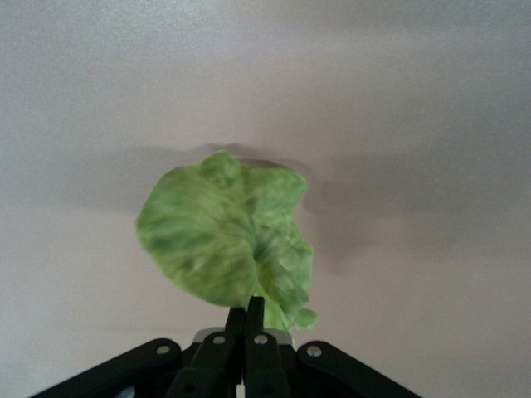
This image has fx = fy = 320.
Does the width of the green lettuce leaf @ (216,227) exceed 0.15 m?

no

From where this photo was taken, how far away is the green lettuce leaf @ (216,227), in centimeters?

16.7 cm

